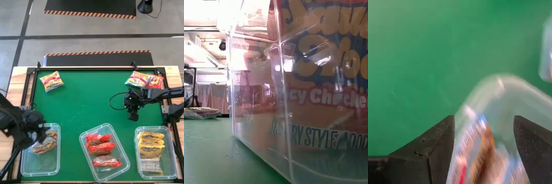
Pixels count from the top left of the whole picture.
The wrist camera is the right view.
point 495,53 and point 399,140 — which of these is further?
point 495,53

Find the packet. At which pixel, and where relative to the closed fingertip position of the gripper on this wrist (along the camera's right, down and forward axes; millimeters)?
[476, 152], offset (0, 41, 55)

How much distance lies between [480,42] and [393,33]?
0.165 m

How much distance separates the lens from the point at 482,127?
0.169 m

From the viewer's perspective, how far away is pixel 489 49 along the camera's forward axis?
32.6 centimetres

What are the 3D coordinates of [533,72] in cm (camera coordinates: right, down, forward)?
(14.6, -3.8, 32.2)

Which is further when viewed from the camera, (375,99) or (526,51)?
(526,51)

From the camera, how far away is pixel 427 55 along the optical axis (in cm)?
30.6

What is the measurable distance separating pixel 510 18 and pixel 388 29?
0.819 ft

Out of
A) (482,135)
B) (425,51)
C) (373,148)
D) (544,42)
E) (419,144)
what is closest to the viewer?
(419,144)

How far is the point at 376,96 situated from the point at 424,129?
9.4 centimetres

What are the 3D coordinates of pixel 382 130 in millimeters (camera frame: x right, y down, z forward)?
(-120, 60, 262)

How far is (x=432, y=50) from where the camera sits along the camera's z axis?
0.310m

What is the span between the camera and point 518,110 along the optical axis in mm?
296

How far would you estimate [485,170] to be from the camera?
0.535ft

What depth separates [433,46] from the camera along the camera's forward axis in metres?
0.313

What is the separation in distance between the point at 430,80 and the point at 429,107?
4.8 centimetres

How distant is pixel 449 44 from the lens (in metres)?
0.318
